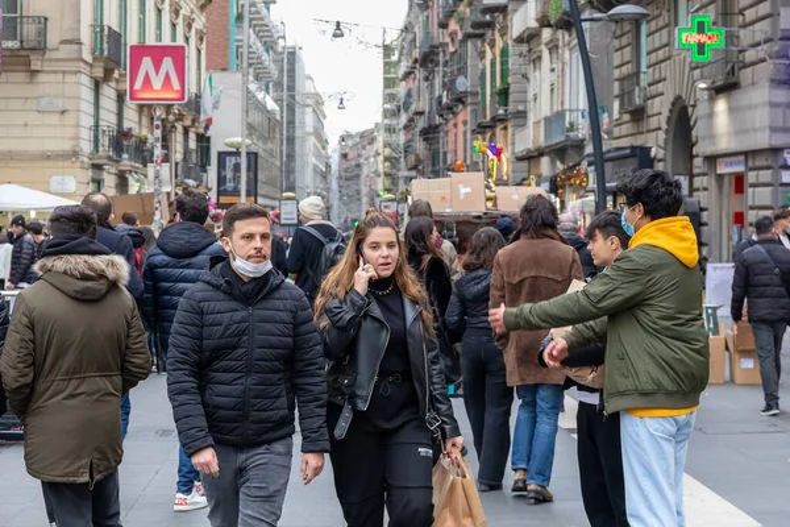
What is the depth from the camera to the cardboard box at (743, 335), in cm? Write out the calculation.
Opposite edges: (743, 320), (743, 351)
Physical span across the line of sight ≈ 32.8 cm
Apparent span = 351 - 320 = 31 px
Focal length ≈ 1300 px
Distance from the camera = focal length * physical span / apparent span = 1300 * 32.8 / 31 = 1375.5 cm
